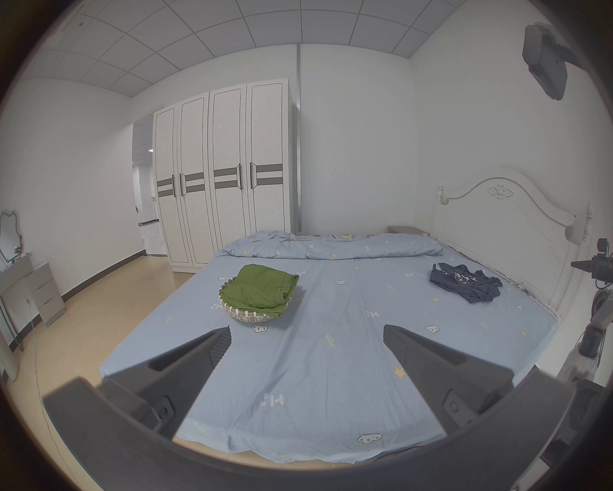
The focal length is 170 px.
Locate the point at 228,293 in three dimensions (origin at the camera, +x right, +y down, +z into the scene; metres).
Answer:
(-0.267, 0.162, 0.525)

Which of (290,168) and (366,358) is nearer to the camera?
(366,358)

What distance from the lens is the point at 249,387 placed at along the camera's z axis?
0.310 m

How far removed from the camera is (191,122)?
120.9cm

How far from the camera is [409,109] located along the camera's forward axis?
1534mm

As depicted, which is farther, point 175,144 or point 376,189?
point 376,189

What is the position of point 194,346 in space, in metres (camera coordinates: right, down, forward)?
(-0.055, 0.049, 0.064)

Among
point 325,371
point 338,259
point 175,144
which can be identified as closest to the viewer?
point 325,371

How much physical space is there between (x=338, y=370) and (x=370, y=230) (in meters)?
1.949

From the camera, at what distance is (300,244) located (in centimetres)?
116.4

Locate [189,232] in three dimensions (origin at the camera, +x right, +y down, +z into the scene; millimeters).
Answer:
(-1293, -151, 1591)

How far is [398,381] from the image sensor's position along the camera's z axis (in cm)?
30.7

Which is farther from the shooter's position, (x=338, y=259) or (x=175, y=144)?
(x=175, y=144)

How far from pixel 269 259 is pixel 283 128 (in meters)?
1.149

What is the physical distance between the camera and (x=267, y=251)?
110.2cm

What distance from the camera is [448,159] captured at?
3.966 feet

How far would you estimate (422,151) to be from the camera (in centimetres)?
162.6

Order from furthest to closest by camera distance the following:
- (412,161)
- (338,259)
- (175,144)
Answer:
(412,161), (175,144), (338,259)

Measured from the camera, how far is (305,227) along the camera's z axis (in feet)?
6.872

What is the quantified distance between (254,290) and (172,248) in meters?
1.850

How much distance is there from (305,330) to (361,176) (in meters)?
1.894

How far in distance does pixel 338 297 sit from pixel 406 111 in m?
2.424

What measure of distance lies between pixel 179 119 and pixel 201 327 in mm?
1990
